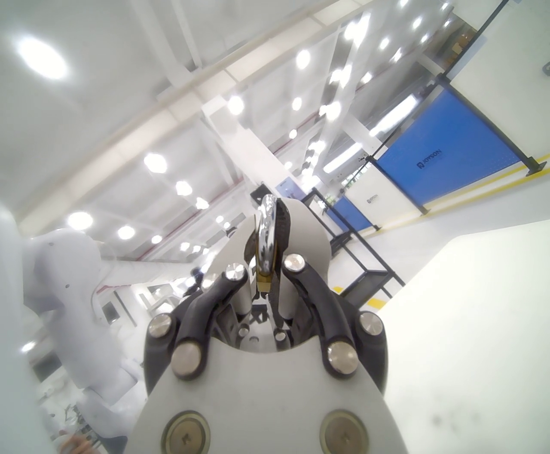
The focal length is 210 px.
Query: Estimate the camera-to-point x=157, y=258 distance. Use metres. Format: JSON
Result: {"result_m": 5.94}
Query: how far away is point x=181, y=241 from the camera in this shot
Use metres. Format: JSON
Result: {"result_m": 6.15}
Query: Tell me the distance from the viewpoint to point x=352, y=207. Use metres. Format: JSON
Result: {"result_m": 3.73}
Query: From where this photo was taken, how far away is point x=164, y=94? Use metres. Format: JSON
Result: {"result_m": 2.89}
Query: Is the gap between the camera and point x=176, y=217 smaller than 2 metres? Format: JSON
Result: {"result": false}
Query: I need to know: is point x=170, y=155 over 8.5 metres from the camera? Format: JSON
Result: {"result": false}
